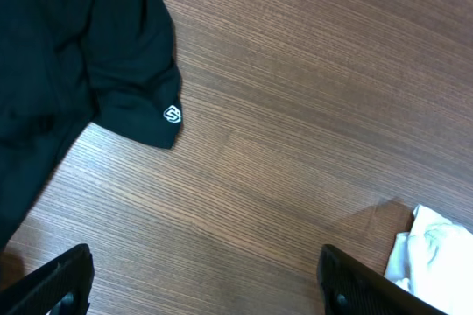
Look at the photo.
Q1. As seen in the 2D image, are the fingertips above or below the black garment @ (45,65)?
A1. Below

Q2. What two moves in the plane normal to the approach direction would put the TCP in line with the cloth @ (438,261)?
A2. Right by 227 mm; down by 140 mm

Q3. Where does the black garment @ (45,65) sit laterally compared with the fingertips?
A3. Left by 132 mm

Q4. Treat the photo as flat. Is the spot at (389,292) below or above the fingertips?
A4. Below

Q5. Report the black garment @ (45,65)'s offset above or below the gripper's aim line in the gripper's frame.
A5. Up by 39 mm

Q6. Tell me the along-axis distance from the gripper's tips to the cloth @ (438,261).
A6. Roughly 134 mm

